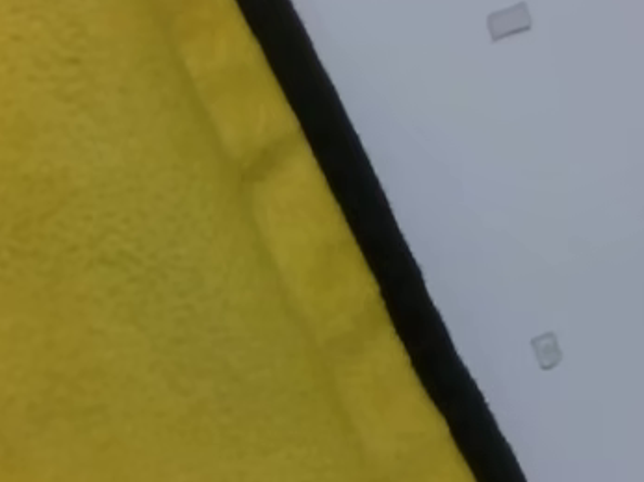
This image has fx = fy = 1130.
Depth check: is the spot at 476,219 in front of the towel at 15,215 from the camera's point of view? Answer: No
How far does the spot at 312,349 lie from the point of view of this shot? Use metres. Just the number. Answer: 0.202
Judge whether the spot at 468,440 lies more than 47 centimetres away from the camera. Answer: No
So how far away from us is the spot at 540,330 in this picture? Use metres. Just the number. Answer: 0.229
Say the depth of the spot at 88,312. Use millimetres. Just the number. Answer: 189
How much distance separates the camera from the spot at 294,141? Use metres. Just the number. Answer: 0.204
